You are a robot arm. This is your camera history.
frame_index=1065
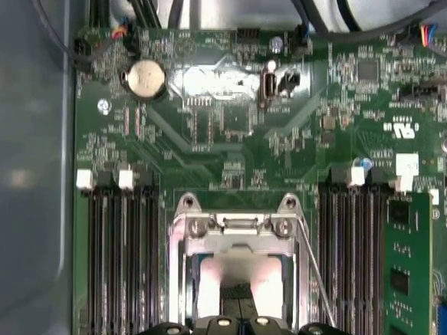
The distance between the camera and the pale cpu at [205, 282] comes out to 156mm.
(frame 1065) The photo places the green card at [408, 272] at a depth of 145mm.
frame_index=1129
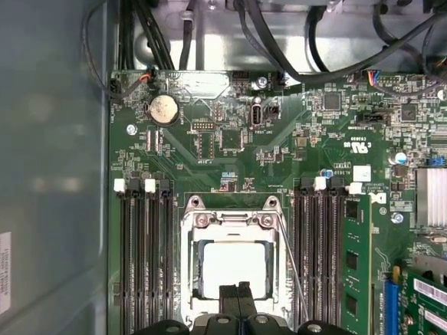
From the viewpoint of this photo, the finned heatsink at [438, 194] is 216mm away.
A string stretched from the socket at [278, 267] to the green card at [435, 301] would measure 94mm.
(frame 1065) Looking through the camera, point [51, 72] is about 147mm away.
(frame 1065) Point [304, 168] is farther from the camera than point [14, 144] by 50mm.
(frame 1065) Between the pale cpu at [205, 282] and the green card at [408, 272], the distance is 99mm.
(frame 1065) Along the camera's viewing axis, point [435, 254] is 169mm out.
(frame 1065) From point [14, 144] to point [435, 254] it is 216mm.
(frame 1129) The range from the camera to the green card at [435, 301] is 176mm.
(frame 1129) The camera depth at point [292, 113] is 225mm.
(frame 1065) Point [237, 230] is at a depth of 159mm.
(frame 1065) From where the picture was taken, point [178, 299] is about 160mm away.
